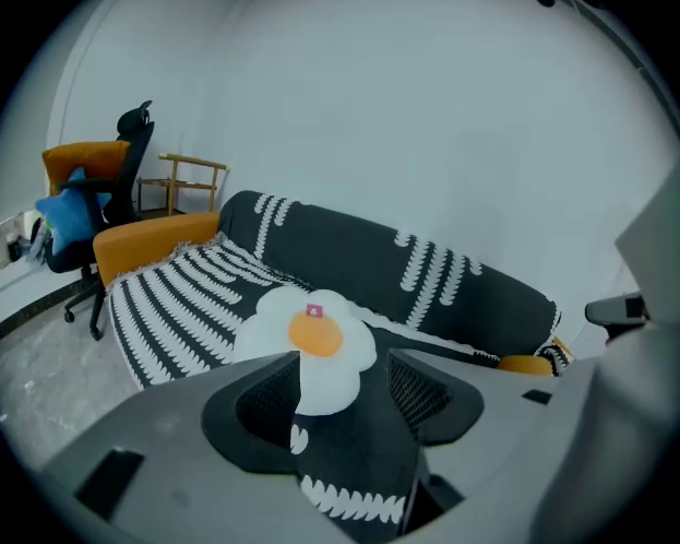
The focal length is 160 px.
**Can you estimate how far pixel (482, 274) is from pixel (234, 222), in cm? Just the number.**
97.5

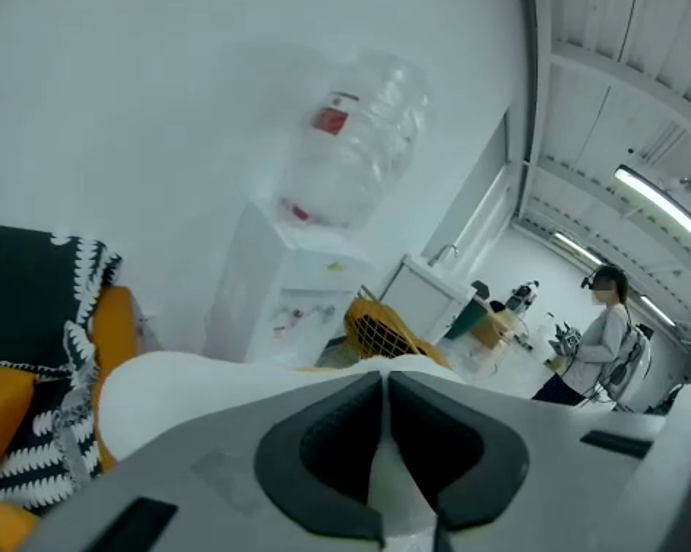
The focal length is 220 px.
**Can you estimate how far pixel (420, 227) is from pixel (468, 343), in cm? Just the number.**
236.1

